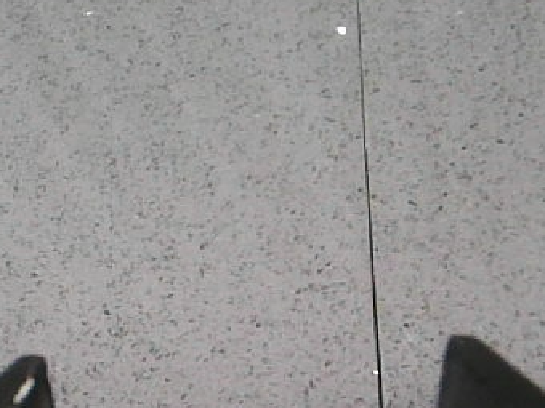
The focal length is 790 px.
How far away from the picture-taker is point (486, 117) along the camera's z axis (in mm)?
370

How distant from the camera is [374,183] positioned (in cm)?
36.3

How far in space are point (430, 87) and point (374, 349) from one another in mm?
136

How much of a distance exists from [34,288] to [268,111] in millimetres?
142

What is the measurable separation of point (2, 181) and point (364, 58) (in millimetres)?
196

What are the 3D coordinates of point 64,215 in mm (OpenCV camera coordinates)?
(-102, 6, 384)

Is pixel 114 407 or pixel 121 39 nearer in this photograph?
pixel 114 407

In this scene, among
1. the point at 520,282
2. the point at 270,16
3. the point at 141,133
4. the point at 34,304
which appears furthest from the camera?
the point at 270,16

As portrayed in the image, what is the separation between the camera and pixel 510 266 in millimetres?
331

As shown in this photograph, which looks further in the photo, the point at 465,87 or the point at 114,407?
the point at 465,87

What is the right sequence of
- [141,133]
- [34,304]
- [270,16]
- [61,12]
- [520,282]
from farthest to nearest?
1. [61,12]
2. [270,16]
3. [141,133]
4. [34,304]
5. [520,282]

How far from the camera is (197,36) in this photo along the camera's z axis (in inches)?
16.95

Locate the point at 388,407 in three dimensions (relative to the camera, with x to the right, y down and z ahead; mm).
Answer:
(45, 79, 311)

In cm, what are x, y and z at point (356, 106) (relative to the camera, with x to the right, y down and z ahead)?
(4.1, -4.8, 38.7)

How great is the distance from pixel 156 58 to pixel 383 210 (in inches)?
6.19

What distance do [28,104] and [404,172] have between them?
0.21m

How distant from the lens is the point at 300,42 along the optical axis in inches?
16.32

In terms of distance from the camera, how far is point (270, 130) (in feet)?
1.27

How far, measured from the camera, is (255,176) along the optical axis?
37.6 centimetres

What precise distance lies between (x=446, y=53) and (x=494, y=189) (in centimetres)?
8.1

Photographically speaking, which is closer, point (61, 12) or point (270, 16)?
point (270, 16)

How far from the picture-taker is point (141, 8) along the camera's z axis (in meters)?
0.45

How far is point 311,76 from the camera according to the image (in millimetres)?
401
